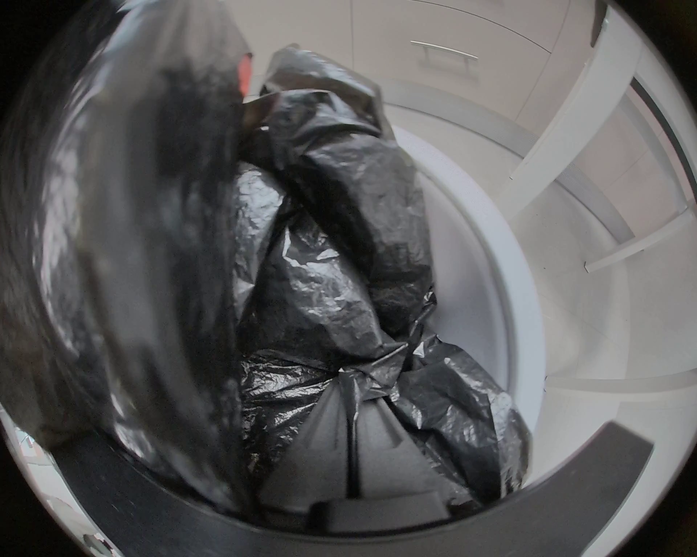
How much is the distance from the surface at column 412, row 126 to the surface at column 431, row 137? (in cm) Answer in a sentence.

The surface at column 431, row 137 lies at a distance from the surface at column 412, row 126 of about 6.7 cm.

How much distance lies between the surface at column 464, row 133 and the surface at column 504, row 177, point to point? (in cm) Answer in a sentence.

The segment joining the surface at column 464, row 133 and the surface at column 504, row 177 has a length of 18.6 cm.

Tell me the distance between the camera and the surface at column 481, row 147. (in cm) Answer in a sentence.

The estimated depth of the surface at column 481, row 147 from the camera is 39.7 cm.

Work out whether the surface at column 502, row 208 or the surface at column 464, row 133 is the more distant one. Answer in a sentence.

Ranking the surface at column 502, row 208 and the surface at column 464, row 133 by depth, the farther comes out as the surface at column 464, row 133.

Is the surface at column 419, row 134 more distant from the camera than 20 cm? (Y/N)

Y

